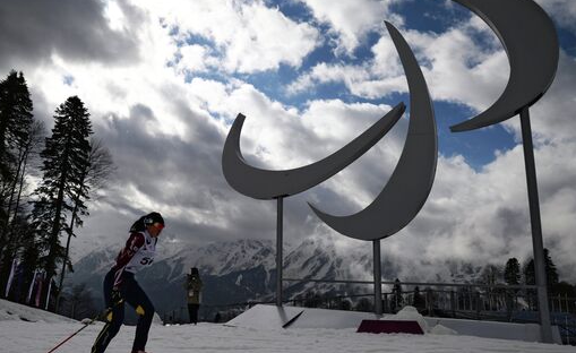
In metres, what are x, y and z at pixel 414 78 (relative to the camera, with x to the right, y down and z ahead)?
(3.75, -2.91, 13.25)

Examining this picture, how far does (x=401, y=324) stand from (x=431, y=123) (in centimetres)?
588

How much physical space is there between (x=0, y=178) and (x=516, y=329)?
25908mm

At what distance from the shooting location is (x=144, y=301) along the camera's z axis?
5.40 metres

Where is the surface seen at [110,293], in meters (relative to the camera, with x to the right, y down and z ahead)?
(-2.20, 1.45, 5.20)

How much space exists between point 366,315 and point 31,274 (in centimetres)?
2296

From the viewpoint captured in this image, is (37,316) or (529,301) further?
(37,316)

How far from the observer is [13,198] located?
26188 mm

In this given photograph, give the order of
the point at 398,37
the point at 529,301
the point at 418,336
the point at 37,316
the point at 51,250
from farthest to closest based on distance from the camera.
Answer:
the point at 51,250 → the point at 37,316 → the point at 398,37 → the point at 529,301 → the point at 418,336

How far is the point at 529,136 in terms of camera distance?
10.6 metres

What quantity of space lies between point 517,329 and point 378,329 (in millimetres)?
2970

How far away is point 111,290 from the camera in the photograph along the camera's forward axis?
5205 mm

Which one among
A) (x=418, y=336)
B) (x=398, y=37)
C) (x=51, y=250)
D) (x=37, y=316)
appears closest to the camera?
(x=418, y=336)

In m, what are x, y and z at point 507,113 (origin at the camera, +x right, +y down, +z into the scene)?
(5.18, -1.48, 10.68)

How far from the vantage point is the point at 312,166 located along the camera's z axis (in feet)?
45.8

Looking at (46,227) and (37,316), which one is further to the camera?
(46,227)

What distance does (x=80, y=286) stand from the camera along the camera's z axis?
61.2m

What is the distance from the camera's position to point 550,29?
1058cm

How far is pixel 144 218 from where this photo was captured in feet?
17.9

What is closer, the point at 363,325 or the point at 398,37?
the point at 363,325

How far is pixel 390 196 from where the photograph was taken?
1238 cm

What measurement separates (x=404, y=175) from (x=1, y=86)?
966 inches

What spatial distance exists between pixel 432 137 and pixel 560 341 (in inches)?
222
